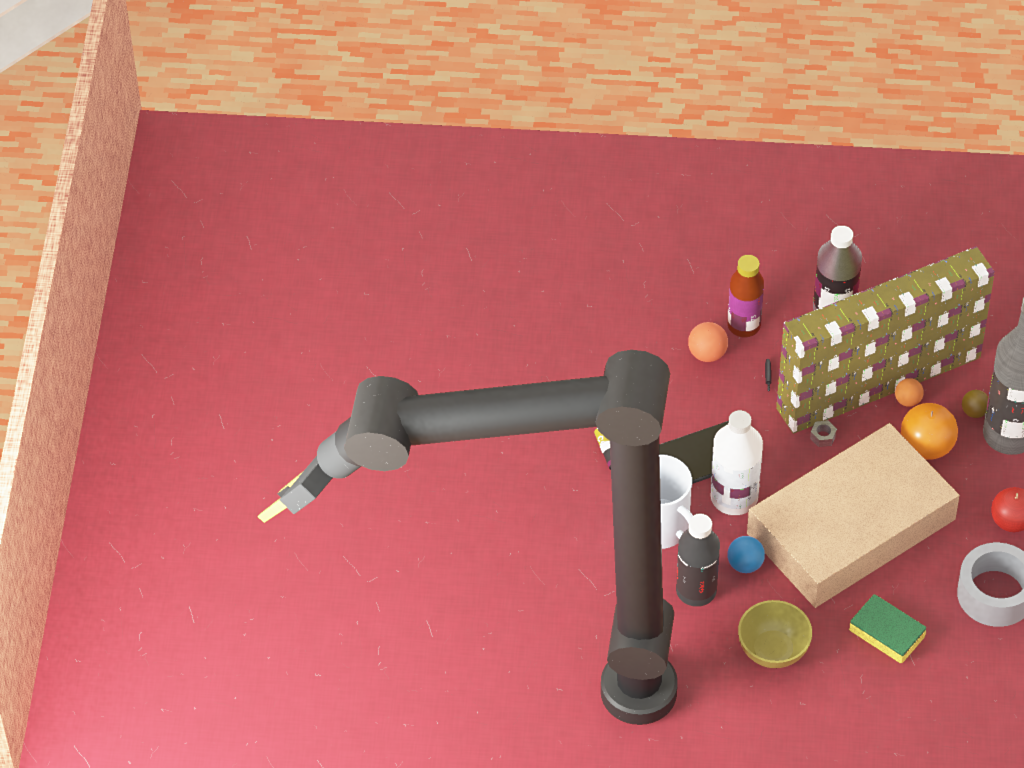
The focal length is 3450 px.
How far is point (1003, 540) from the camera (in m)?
4.747
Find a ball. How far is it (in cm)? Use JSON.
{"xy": [975, 403], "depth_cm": 484.1}
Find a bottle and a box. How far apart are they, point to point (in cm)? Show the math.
Bottle: at (837, 268), depth ≈ 487.6 cm
Box: at (852, 514), depth ≈ 470.1 cm
Gap across the image ≈ 34.1 cm
Depth gap = 487.6 - 470.1 = 17.5 cm
Straight-line distance = sqrt(gap across the image^2 + depth gap^2) = sqrt(34.1^2 + 17.5^2) = 38.3 cm
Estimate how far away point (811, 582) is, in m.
4.651
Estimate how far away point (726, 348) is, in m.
4.911
